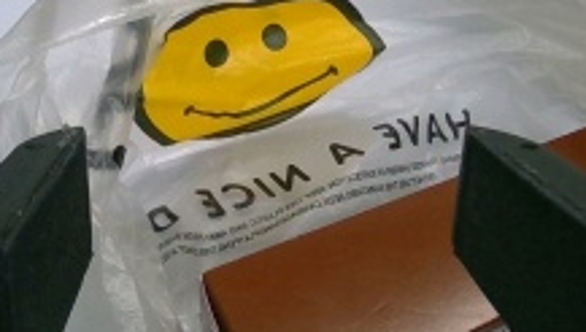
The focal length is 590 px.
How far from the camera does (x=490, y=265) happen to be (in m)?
0.10

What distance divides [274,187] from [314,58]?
6.3cm

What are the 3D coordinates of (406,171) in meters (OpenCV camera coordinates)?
(0.051, 0.002, 0.281)

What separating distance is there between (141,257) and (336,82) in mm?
123

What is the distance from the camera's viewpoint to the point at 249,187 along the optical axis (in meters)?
0.27

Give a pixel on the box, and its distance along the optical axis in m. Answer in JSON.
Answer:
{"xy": [395, 265], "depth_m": 0.184}

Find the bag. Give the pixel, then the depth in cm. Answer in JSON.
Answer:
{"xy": [263, 63], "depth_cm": 26.5}

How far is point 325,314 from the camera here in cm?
17.1

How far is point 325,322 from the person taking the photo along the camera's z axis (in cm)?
16.9

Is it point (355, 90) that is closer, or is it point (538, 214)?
point (538, 214)

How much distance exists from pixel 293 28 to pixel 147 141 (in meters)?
0.08

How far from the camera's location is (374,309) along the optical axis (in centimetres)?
17.4

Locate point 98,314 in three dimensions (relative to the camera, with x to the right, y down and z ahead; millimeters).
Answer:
(-70, 54, 207)

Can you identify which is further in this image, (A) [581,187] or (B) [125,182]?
(B) [125,182]

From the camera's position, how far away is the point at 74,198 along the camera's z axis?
0.295 ft

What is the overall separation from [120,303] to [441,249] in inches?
4.45

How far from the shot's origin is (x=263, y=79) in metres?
0.27

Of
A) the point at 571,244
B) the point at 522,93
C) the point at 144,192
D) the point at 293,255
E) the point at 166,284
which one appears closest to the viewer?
the point at 571,244

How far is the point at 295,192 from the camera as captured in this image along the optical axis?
26.5cm
